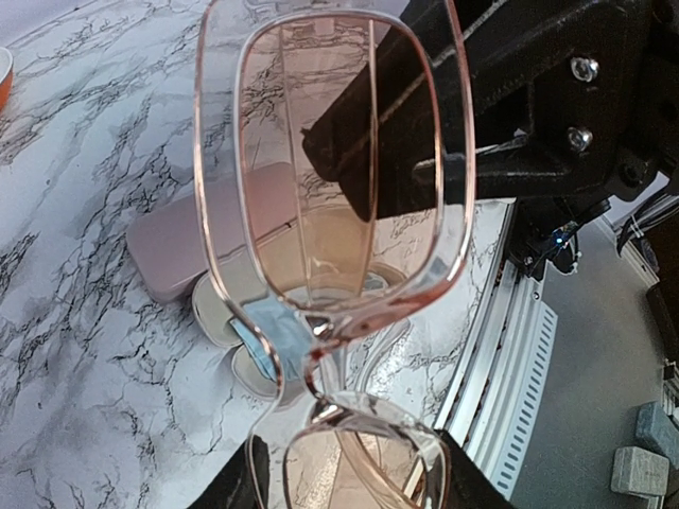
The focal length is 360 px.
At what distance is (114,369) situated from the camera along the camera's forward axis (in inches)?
8.69

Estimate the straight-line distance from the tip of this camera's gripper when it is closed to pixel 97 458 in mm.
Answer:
222

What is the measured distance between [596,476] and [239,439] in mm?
448

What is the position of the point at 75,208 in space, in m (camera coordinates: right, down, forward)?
(-0.240, -0.048, 0.254)

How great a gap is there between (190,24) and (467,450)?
0.628m

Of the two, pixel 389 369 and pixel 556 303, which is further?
pixel 556 303

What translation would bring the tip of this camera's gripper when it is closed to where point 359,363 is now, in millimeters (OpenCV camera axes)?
(10, 33, 203)

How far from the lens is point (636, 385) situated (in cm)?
43.6

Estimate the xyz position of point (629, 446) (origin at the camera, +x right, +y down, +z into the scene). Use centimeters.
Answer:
(39.4, 25.7, 34.4)

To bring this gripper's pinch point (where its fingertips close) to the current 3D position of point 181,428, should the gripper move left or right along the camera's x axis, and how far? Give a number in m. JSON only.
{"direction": "left", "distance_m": 0.120}

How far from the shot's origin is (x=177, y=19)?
1.311 feet

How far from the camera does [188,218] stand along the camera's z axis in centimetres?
25.8

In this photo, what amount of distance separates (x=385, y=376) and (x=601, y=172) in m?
0.253

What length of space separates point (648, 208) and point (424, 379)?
0.598m

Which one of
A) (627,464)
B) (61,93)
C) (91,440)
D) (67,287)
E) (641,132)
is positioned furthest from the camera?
(627,464)

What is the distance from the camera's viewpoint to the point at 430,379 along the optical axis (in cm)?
31.2

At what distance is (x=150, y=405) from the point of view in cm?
22.1

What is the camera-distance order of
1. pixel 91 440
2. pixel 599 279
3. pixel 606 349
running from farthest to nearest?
pixel 599 279
pixel 606 349
pixel 91 440

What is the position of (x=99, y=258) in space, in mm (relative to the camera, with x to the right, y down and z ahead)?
(-203, -3, 248)

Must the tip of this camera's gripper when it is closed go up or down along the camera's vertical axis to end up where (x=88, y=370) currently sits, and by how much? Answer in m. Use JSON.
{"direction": "down", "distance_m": 0.028}

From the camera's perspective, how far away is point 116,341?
0.752ft

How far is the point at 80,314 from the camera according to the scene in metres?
0.225

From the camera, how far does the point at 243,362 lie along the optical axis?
9.99 inches

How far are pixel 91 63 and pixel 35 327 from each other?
32.6 centimetres

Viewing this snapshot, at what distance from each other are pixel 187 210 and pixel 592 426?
1.744 ft

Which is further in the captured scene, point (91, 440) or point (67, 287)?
point (67, 287)

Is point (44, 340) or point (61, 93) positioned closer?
point (44, 340)
